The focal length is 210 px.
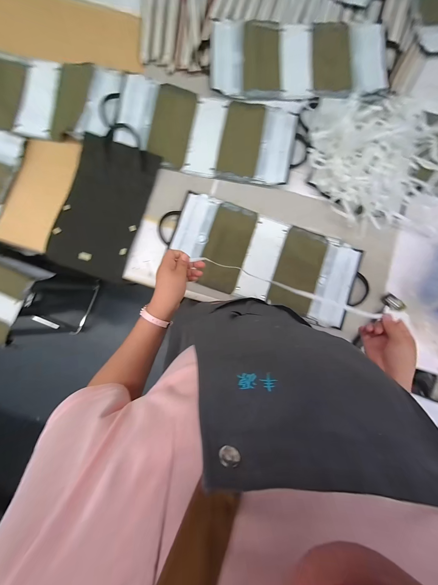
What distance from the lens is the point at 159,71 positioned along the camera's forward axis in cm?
63.0

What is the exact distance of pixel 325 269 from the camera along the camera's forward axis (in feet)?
1.943

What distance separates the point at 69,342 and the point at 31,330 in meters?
0.318

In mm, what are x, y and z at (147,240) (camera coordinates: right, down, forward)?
(-203, -148, 588)

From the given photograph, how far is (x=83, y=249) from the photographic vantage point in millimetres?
603

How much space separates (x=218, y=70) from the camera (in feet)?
2.049

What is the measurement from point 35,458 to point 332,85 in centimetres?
104.8

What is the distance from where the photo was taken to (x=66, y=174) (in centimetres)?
61.1

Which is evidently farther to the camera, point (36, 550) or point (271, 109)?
point (271, 109)

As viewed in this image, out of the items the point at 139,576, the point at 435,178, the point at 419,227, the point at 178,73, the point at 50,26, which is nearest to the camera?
the point at 139,576

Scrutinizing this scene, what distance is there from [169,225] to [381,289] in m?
0.628

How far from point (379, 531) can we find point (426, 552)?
0.037 metres

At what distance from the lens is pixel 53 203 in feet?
2.001

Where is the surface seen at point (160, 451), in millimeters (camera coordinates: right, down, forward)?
(-42, 115, 150)

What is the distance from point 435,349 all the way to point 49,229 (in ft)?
3.773

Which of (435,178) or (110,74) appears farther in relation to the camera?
(110,74)

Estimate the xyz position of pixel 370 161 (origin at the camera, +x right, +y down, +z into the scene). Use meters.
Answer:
(0.410, -0.355, 0.564)

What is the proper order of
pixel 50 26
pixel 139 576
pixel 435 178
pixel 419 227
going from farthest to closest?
1. pixel 50 26
2. pixel 419 227
3. pixel 435 178
4. pixel 139 576

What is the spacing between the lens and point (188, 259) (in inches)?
15.69

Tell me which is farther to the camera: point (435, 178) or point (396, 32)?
point (396, 32)

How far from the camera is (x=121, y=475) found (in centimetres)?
14.0

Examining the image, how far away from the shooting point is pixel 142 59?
639 mm

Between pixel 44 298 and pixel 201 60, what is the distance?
1.562 meters
